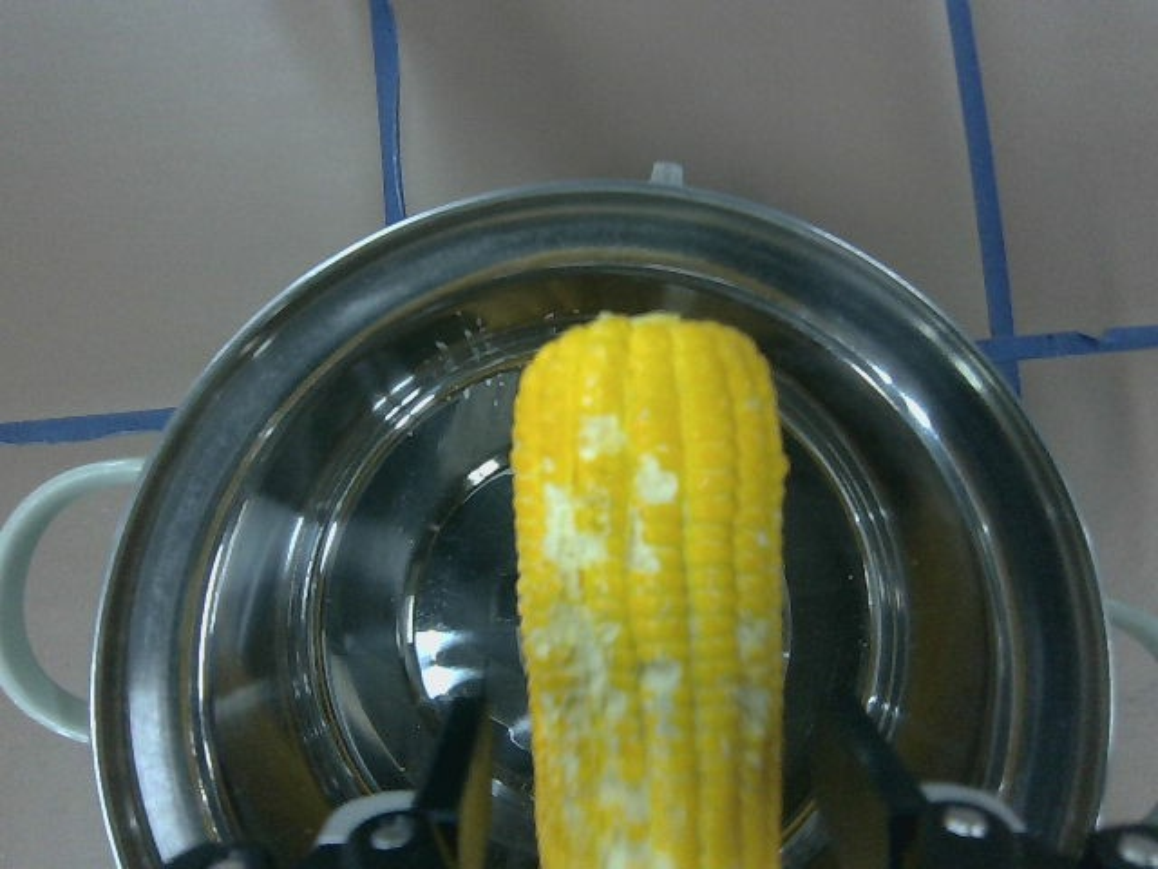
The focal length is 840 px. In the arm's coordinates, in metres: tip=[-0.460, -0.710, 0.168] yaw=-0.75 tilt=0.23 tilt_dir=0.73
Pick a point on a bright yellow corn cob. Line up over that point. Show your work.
Bright yellow corn cob: at (652, 600)
Going straight down, the gripper lands at: (648, 738)
Offset right in the picture ≈ 0.002 m
Offset up in the picture ≈ 0.026 m
Picture right, in the arm's axes = (cos(yaw), sin(yaw)) = (cos(-0.75), sin(-0.75)) = (0.732, -0.682)
Picture up, in the arm's axes = (-sin(yaw), cos(yaw)) = (0.682, 0.732)
Move = offset right · picture right + offset up · picture up = 0.002 · (0.732, -0.682) + 0.026 · (0.682, 0.732) = (0.019, 0.018) m
New position = tip + move = (-0.460, -0.710) + (0.019, 0.018) = (-0.441, -0.692) m
Distance to move = √(0.019² + 0.018²) = 0.026 m
Lined up to begin with (within 0.02 m)? 0.026 ≥ 0.02, so no
